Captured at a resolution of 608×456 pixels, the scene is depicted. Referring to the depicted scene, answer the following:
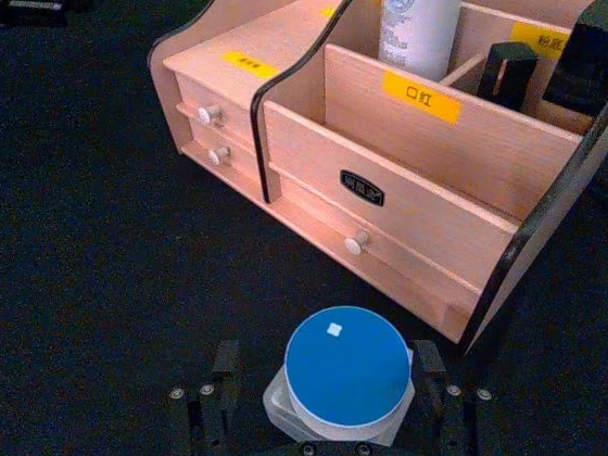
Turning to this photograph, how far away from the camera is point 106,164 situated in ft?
1.215

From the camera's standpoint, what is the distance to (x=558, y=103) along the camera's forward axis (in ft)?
0.691

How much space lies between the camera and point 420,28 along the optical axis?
9.31 inches

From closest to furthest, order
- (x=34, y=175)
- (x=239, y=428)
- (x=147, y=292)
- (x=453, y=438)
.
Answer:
(x=453, y=438), (x=239, y=428), (x=147, y=292), (x=34, y=175)

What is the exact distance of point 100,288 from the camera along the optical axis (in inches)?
11.22

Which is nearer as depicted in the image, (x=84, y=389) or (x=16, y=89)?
(x=84, y=389)

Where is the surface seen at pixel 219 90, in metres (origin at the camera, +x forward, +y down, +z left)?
(0.281, -0.091, 0.055)

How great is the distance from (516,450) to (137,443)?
19.0 cm

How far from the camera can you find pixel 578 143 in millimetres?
194

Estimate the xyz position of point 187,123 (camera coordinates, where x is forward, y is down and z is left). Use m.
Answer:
(0.353, -0.087, 0.097)

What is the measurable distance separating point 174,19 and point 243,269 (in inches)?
17.30

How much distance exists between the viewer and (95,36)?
1.793 ft

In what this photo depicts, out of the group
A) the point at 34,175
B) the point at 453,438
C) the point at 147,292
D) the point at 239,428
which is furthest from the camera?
the point at 34,175

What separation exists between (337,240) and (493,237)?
0.392 ft

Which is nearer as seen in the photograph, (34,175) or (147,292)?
(147,292)

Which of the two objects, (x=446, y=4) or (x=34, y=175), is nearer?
(x=446, y=4)

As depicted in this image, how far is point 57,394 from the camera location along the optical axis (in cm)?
24.0

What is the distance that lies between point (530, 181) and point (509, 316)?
8.2cm

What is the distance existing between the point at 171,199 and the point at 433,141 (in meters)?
0.202

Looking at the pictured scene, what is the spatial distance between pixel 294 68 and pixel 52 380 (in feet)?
0.764

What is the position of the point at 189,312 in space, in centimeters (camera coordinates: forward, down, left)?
(26.9, 5.3, 7.2)

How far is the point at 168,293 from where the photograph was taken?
0.916ft

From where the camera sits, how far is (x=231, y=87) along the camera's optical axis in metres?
0.283
